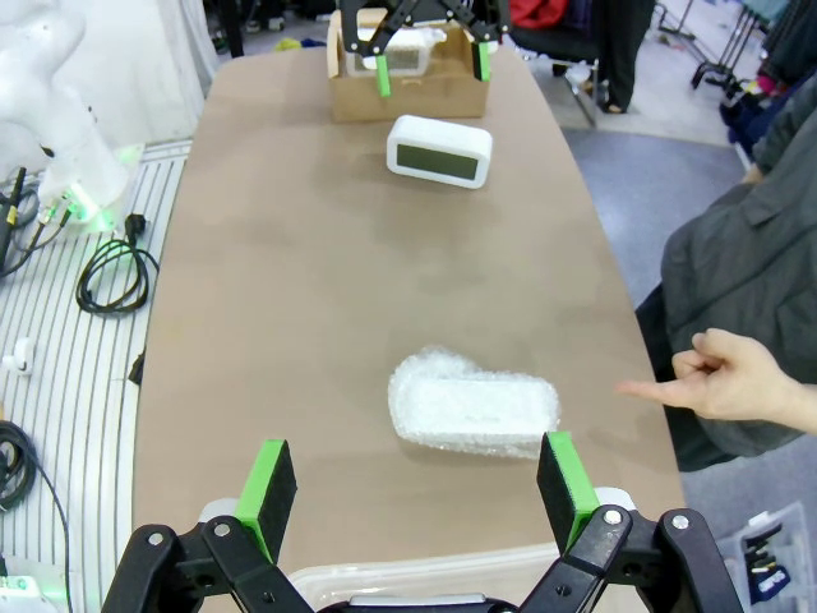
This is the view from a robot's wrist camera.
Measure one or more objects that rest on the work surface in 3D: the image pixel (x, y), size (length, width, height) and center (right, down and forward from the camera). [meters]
bubble wrap package: [438, 397]; [0.150, 0.086, 0.084]; [0.056, 0.106, 0.425] m
white digital clock: [442, 151]; [0.134, 0.052, 0.072]; [0.041, -0.203, 0.605] m

